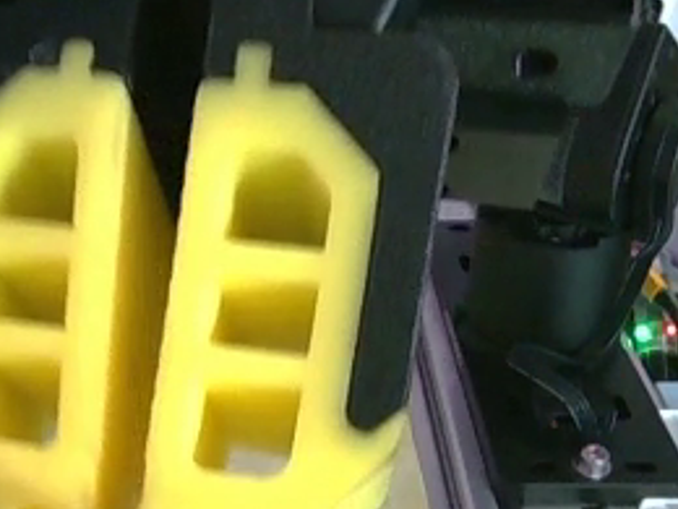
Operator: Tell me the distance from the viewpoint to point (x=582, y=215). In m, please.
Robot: Somewhere near 0.386 m.
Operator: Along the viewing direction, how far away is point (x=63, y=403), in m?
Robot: About 0.105 m from the camera.
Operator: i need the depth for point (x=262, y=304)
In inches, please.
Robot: Approximately 4.3 in.
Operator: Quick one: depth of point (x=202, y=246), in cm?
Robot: The camera is 10.5 cm from point (x=202, y=246).
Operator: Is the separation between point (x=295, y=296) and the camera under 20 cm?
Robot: Yes
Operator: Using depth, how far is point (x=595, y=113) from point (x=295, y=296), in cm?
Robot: Around 28.0 cm.
